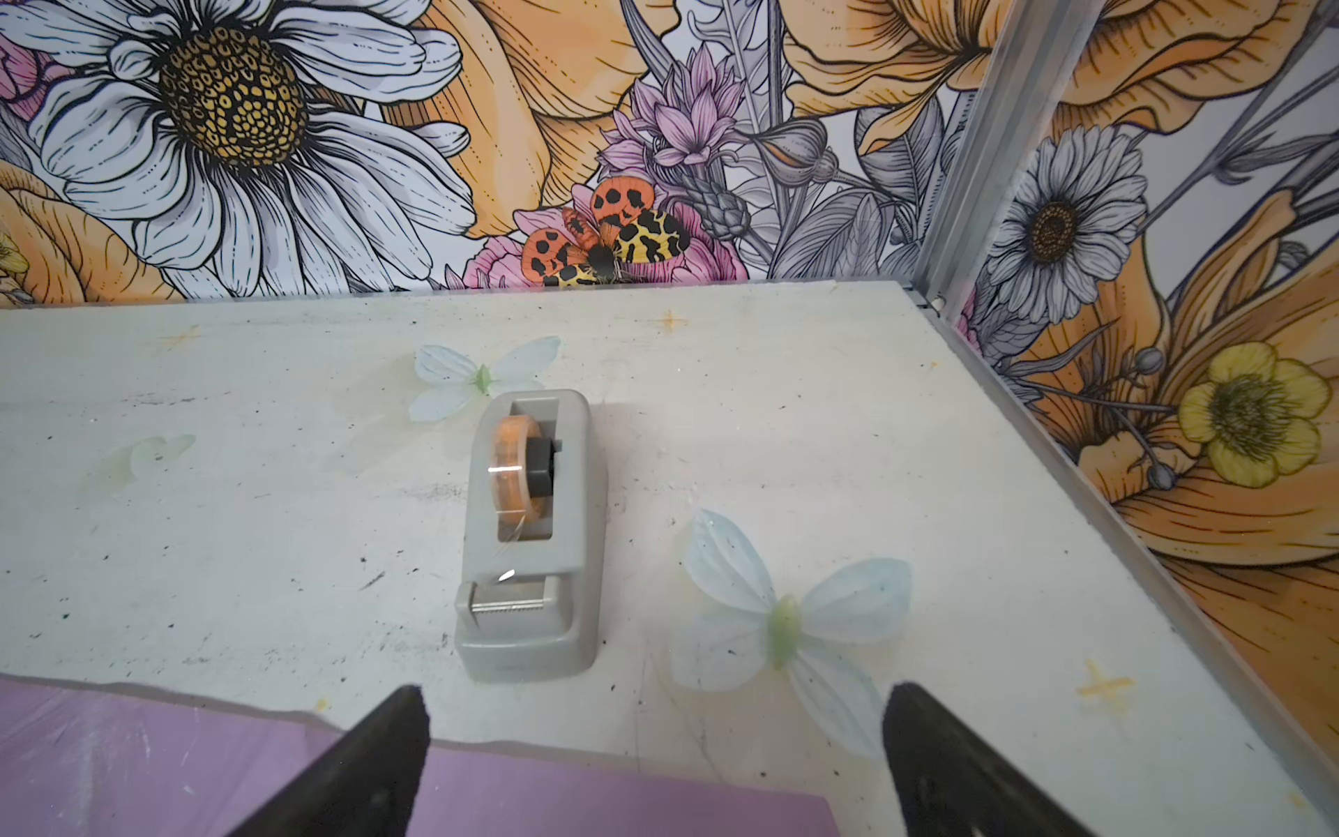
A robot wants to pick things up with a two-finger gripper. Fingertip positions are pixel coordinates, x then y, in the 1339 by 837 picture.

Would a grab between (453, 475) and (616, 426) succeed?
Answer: Yes

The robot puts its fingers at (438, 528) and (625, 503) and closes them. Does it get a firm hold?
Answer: Yes

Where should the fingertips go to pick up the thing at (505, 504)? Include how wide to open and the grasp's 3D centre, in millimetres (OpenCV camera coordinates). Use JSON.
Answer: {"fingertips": [[448, 518], [617, 508]], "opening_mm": 74, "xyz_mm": [-55, 29, 208]}

